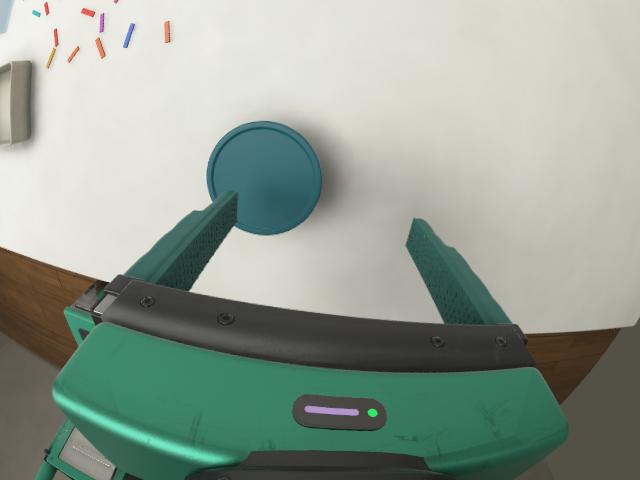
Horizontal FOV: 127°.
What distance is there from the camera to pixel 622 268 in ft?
1.155

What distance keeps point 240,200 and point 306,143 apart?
79mm

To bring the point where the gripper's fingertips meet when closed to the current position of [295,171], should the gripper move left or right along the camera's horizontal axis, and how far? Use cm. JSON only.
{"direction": "left", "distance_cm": 2.4}

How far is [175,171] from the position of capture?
30.3cm

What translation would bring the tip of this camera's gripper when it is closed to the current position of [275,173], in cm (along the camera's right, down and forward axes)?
(-4.2, -4.2, 3.3)

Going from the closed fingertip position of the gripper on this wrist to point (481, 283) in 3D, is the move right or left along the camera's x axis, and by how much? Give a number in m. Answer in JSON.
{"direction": "right", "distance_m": 0.078}

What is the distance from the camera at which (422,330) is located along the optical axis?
7.7 centimetres

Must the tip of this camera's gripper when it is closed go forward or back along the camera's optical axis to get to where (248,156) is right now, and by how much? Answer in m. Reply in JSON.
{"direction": "forward", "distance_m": 0.026}

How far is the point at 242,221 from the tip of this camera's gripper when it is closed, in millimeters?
92

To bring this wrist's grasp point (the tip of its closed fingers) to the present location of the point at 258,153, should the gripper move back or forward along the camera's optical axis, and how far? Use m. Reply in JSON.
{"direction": "forward", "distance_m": 0.025}

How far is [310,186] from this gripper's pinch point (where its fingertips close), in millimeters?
50

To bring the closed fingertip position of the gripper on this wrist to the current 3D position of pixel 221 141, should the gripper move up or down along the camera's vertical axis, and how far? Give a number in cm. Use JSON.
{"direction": "up", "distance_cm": 6.9}

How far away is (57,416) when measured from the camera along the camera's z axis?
1429 millimetres

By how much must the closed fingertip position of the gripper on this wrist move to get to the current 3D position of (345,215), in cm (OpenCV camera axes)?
(2.5, -1.2, 11.6)

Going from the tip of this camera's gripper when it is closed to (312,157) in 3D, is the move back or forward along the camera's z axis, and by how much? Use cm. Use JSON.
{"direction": "forward", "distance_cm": 2.5}

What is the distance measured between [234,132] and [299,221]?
97 millimetres

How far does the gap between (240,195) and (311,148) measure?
0.250 ft

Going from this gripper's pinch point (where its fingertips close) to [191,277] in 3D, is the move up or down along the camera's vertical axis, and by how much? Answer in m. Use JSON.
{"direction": "down", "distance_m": 0.033}

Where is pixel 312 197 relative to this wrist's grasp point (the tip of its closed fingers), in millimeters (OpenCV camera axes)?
(-10, -22, 40)

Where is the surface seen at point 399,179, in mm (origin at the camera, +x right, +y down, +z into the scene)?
(87, -67, 304)
